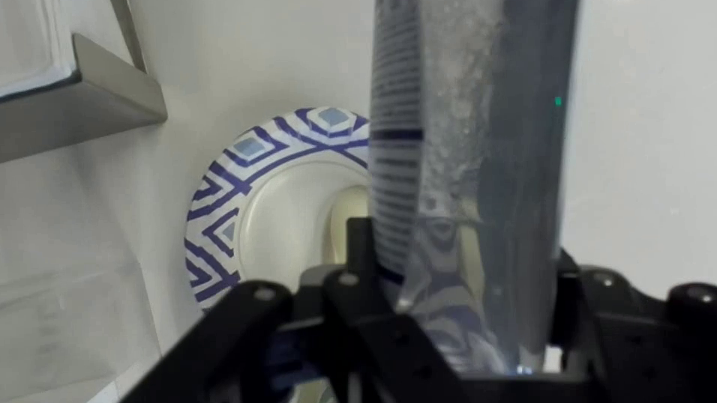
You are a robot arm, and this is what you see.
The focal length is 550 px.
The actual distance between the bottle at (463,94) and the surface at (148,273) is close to 10.6 inches.
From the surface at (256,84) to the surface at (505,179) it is 9.4 inches.
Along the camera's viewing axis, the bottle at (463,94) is 5.1 inches out.
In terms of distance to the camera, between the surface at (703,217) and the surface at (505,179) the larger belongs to the surface at (703,217).
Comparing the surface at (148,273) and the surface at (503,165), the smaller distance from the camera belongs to the surface at (503,165).
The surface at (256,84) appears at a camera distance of 13.3 inches.
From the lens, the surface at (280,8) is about 13.3 inches away.
